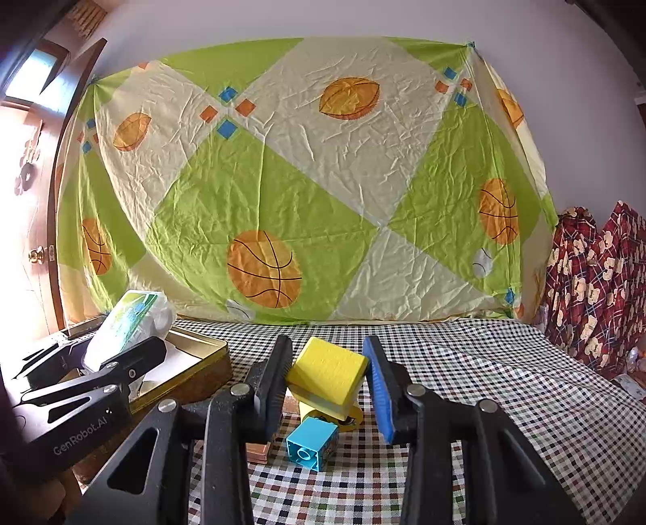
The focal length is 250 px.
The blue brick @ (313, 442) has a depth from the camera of 17.1cm.
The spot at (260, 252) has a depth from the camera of 47.5cm.
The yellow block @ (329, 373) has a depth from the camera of 9.4cm.
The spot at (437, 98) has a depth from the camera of 43.1cm.
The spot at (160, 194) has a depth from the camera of 44.3cm.
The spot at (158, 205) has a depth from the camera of 44.7cm.
